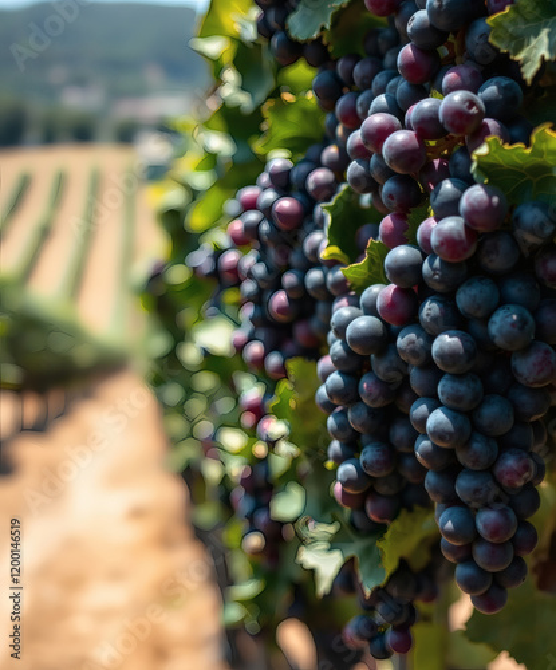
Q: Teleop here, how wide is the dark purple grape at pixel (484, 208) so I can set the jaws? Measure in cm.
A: 1.9
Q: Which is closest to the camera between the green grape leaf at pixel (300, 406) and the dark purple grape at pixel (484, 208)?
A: dark purple grape
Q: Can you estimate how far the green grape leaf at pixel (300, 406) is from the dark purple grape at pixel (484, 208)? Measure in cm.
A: 18.0
